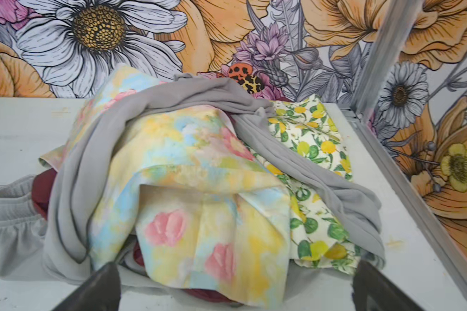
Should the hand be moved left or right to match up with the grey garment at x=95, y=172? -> Left.
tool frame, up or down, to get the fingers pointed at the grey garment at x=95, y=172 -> Down.
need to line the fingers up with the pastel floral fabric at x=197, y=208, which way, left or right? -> Left.
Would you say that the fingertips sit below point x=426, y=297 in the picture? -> No.
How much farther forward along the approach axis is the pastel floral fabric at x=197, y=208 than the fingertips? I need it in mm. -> Approximately 105 millimetres.
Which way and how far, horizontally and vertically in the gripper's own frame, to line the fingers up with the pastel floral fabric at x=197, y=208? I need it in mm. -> 33 millimetres left, then 62 millimetres down.
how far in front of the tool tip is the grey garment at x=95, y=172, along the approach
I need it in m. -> Approximately 0.107 metres.
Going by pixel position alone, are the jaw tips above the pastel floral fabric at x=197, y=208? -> No.
